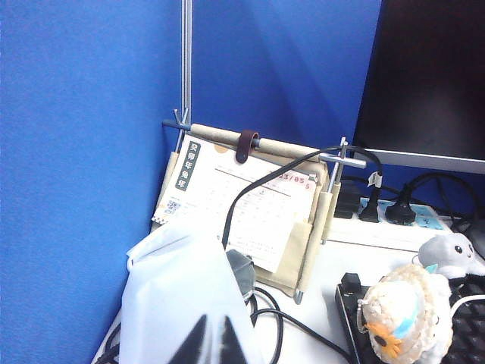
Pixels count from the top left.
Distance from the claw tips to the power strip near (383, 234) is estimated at 424 millimetres.
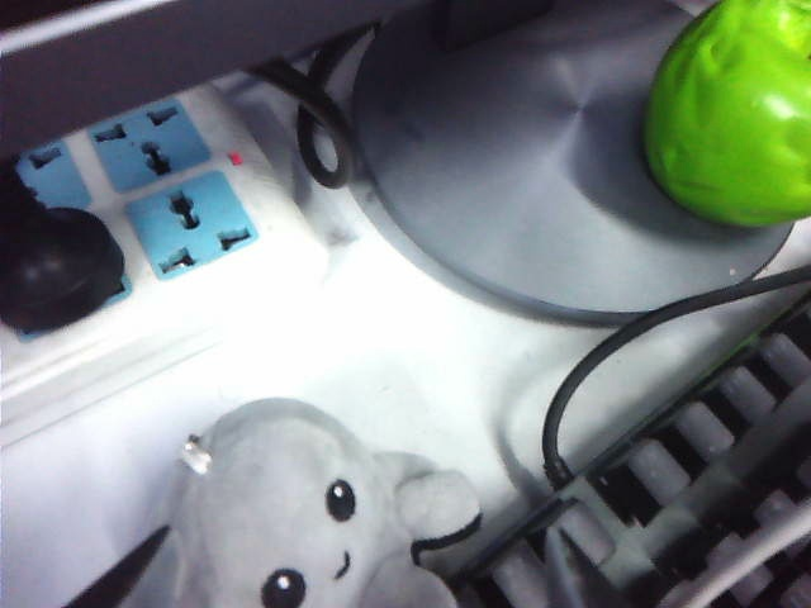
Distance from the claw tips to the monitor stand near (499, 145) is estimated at 185 millimetres.
